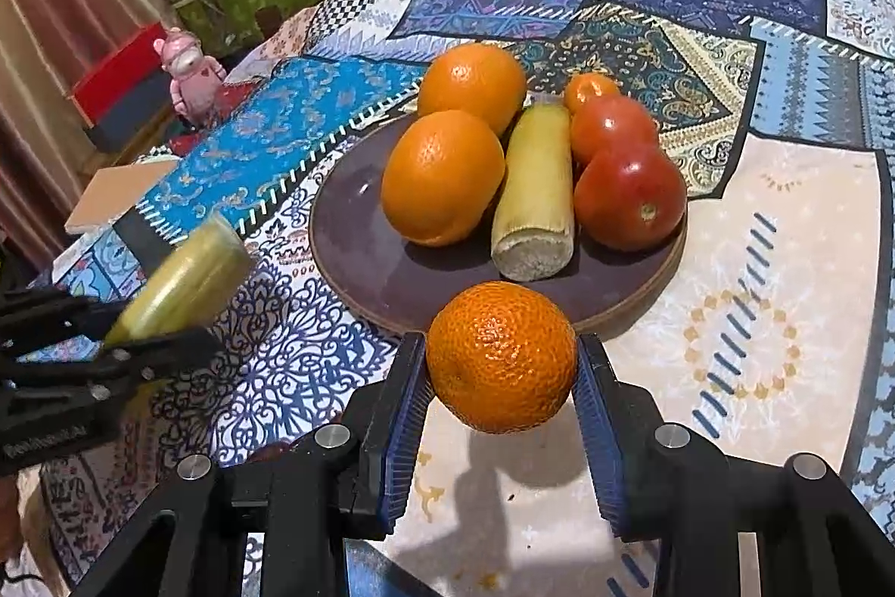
Judged by actual dimensions rather than image size, the smaller of the red tomato at (629, 200) and the pink toy is the red tomato.
If the robot picked up the pink toy, it would carry it to the red tomato at (629, 200) by moving it to the right in the frame.
The red tomato at (629, 200) is the target; the vertical direction the pink toy needs to travel in the image is down.
Against the pink toy, in depth from the camera, the red tomato at (629, 200) is closer.
